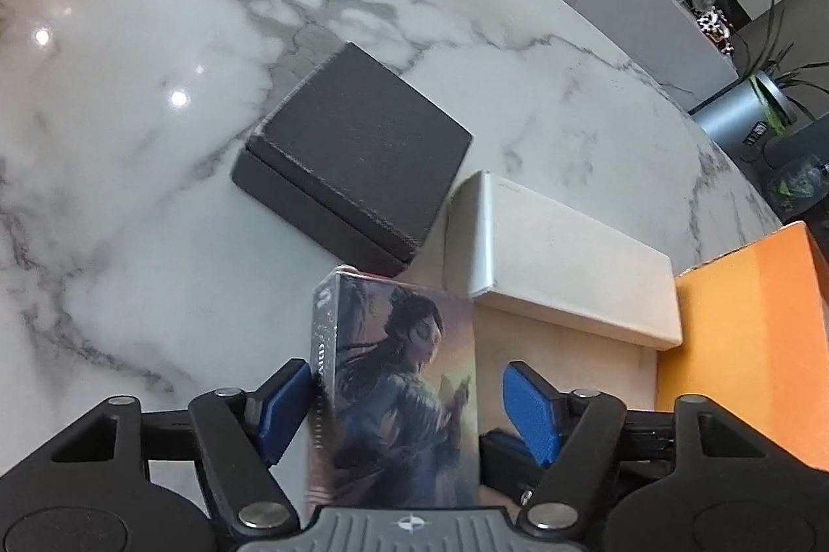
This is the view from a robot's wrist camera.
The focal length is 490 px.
To place the orange box at (757, 342) at the stepped lid, the robot would have to move it horizontally to the left in the image.
the on-screen vertical direction for getting the stepped lid to the orange box at (757, 342) is down
